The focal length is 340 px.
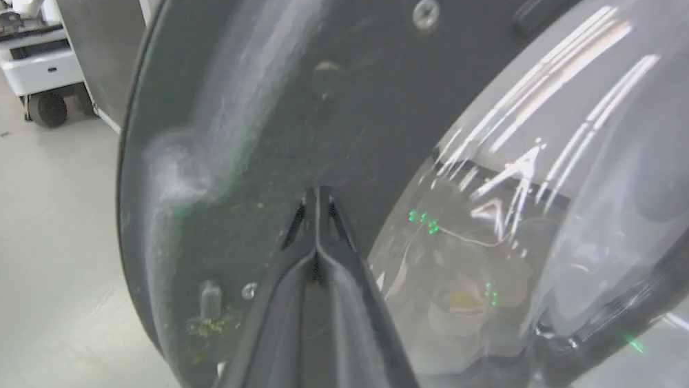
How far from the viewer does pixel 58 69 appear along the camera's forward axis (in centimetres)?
141.4

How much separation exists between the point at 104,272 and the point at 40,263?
203 millimetres

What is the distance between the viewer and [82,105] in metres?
1.636

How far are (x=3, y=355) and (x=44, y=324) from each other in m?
0.089

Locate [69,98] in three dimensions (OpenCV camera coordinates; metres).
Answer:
(-1.574, -0.540, 1.753)

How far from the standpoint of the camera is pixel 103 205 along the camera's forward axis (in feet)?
3.404

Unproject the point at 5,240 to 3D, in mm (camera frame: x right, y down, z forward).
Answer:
(-996, 141, 894)

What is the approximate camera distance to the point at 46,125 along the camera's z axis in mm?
1475

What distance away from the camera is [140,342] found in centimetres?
67.8

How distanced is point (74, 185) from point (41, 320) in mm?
593

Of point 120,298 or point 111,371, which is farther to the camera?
point 120,298

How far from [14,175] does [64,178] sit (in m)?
0.229

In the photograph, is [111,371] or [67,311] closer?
[111,371]

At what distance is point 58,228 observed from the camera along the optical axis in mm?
957

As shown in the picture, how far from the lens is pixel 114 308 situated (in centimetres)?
74.2

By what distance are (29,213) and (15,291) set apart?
36.5 centimetres

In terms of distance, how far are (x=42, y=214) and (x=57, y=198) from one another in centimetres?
8.2

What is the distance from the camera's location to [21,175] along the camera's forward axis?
1180mm

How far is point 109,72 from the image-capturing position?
3.610ft

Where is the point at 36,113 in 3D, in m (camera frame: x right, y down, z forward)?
(-1.468, -0.381, 1.443)
